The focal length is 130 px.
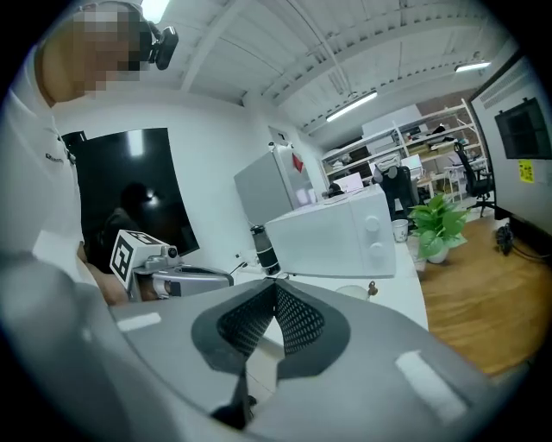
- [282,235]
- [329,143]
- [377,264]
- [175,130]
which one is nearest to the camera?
[377,264]

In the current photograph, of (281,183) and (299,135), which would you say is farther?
(299,135)

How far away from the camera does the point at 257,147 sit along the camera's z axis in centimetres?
162.0

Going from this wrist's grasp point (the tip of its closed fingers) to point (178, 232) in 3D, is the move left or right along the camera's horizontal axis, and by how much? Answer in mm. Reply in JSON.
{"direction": "left", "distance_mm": 458}

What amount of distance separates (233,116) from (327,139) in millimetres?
3084

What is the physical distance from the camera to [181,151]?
936 mm

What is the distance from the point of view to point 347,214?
0.34m

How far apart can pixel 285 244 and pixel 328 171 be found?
10.406 feet

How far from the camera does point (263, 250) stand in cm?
60.7

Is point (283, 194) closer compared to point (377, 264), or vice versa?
point (377, 264)

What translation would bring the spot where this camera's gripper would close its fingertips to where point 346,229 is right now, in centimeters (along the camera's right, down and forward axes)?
(20.8, -2.1, 24.5)

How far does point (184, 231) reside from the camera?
0.55 m

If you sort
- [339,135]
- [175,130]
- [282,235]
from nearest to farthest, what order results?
[282,235], [175,130], [339,135]

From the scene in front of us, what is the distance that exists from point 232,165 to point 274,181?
62.1cm

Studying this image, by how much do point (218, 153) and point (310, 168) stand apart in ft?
7.04

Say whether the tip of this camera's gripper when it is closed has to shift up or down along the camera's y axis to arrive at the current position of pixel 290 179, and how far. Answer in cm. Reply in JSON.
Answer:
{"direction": "up", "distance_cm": 34.3}

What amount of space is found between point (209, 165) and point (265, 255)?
1028 mm

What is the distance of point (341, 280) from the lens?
395 mm

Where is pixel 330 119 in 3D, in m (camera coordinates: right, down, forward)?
(1.161, -2.123, 2.297)

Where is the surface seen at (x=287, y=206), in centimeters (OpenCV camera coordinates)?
(8.1, -8.6, 96.9)

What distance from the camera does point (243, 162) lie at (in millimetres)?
1403

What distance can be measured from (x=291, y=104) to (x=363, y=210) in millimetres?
2919

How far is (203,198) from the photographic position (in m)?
1.02

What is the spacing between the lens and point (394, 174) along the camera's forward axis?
3.752ft

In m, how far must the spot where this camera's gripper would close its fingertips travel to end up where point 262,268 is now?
0.57

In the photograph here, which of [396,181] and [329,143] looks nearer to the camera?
[396,181]

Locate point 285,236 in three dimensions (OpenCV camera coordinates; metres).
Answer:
(0.036, 0.071, 0.512)
